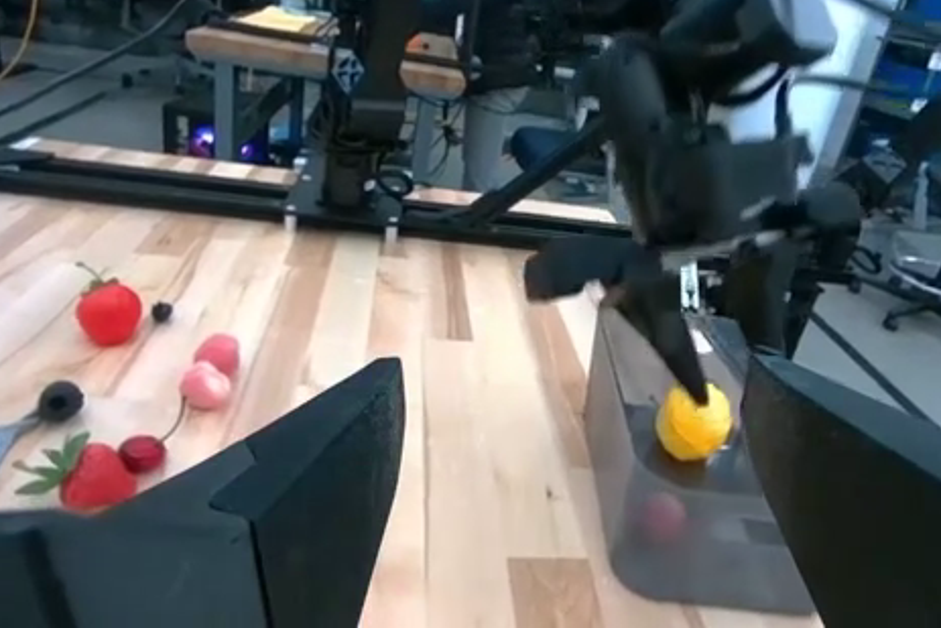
* **Wrist camera up/down from the gripper axis toward the yellow lemon:** down
* **the yellow lemon sideways distance from gripper:** 111 millimeters to the right
* **the yellow lemon distance along gripper axis:** 277 millimeters
